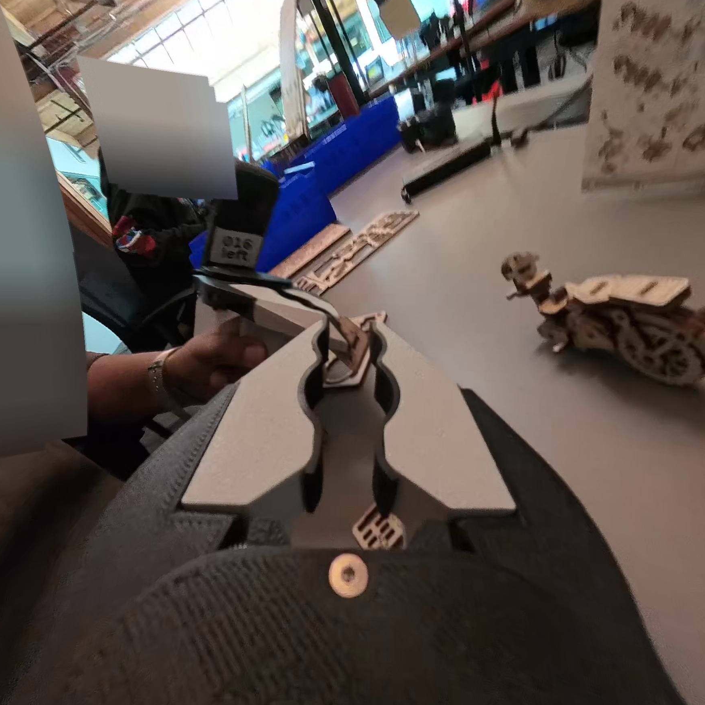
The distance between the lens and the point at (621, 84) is 0.230 metres.
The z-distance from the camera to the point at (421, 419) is 0.083 metres.
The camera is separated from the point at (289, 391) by 0.092 metres.
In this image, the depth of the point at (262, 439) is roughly 0.077 metres.
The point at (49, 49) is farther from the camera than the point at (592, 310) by 3.965 metres.
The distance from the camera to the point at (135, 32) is 4.484 metres.
